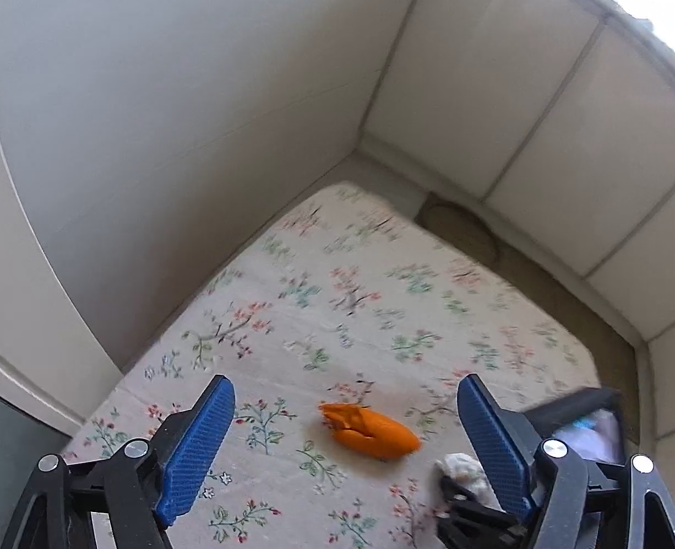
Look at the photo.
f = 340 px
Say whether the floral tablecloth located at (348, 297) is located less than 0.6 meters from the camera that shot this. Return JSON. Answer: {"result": true}
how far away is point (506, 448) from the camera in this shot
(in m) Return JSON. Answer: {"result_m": 0.062}
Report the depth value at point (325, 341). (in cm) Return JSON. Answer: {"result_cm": 28.8}
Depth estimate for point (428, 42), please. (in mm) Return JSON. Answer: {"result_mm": 649}
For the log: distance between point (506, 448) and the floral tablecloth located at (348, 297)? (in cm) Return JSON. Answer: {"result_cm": 26.4}
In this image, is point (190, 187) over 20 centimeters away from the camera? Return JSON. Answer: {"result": true}
